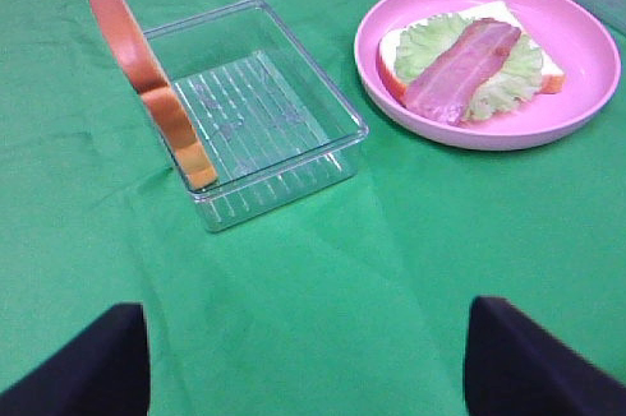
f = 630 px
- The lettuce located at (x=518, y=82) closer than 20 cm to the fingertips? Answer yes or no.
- no
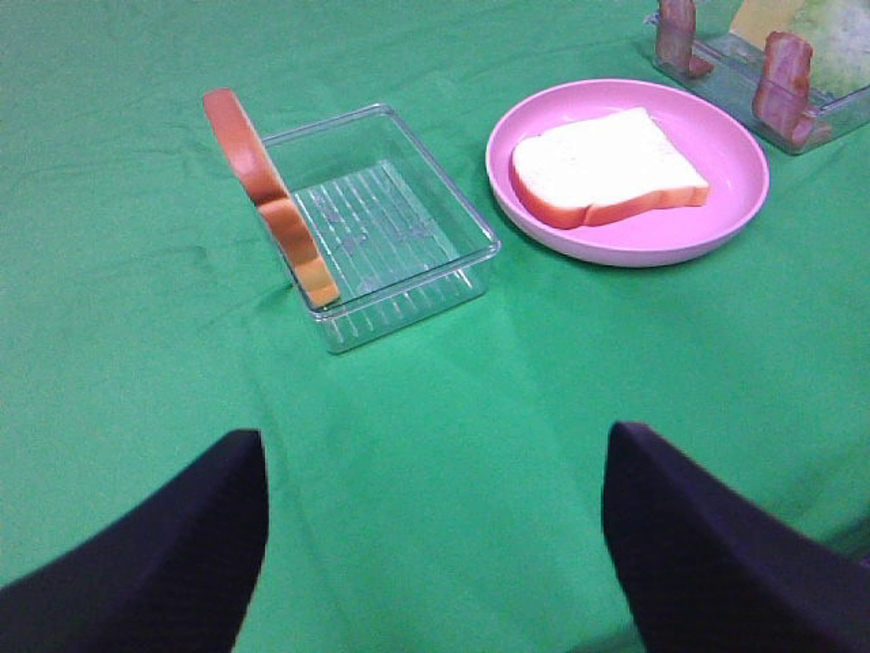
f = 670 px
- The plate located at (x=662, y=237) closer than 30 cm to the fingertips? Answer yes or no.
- no
